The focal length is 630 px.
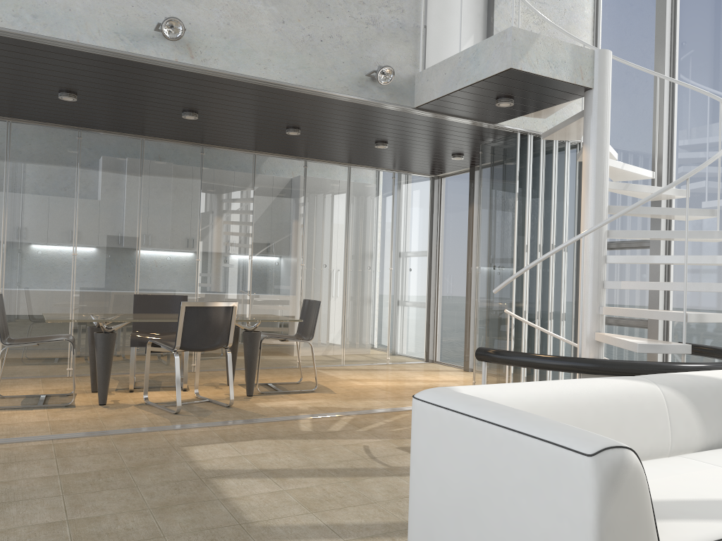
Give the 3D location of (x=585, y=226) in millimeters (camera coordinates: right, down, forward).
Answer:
(1756, -345, 4890)

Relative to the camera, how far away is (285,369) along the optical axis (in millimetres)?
7845

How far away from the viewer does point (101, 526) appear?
278cm

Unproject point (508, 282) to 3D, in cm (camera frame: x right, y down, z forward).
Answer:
(102, 9, 435)

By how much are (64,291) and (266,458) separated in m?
3.92

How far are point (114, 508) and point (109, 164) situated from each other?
15.9 feet

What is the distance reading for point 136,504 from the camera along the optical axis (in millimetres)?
3061

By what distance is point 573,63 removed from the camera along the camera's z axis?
478 cm

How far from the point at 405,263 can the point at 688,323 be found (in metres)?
3.96

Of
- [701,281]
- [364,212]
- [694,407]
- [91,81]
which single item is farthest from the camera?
[364,212]

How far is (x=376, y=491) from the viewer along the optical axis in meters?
3.38

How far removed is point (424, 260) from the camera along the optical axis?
8.97 meters

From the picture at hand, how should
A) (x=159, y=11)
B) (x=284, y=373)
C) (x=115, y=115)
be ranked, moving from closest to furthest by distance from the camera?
(x=159, y=11) < (x=115, y=115) < (x=284, y=373)

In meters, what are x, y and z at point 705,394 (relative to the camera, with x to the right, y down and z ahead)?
(1.69, 0.61, 3.07)

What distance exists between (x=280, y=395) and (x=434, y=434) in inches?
156

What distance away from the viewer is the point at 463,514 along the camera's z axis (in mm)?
2147

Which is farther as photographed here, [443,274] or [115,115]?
[443,274]

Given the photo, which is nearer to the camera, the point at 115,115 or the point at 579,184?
the point at 115,115

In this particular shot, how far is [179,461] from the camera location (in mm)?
3793

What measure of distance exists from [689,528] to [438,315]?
7.01 m

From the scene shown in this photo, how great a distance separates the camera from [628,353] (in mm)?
6178

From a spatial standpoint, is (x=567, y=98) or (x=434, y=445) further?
(x=567, y=98)

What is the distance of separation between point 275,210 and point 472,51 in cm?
371
